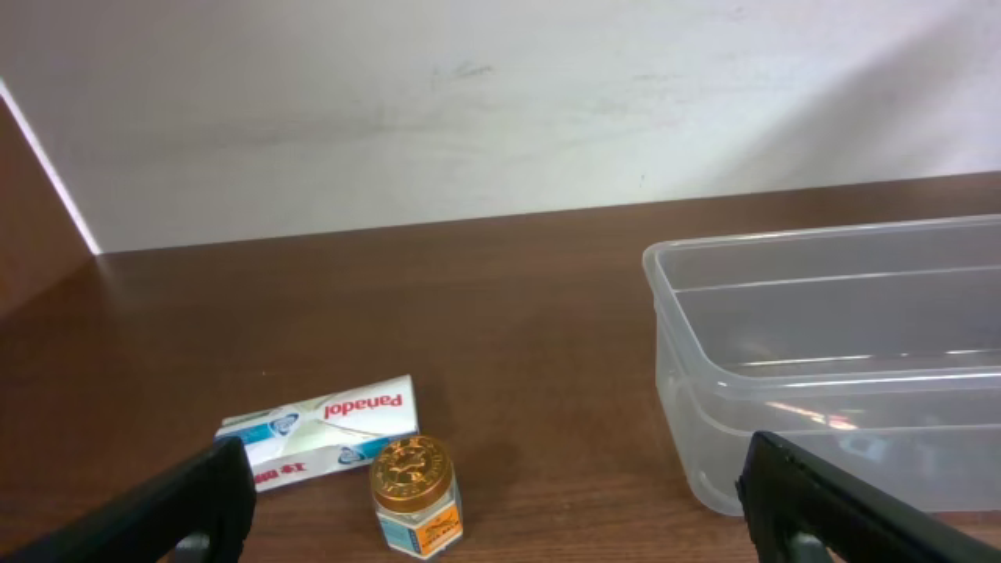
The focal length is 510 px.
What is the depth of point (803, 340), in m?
0.330
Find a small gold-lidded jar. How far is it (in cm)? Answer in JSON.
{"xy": [415, 491], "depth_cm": 23.4}
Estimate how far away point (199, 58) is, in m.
0.547
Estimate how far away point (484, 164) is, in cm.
60.1
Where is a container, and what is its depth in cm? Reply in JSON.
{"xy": [829, 326], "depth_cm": 32.4}
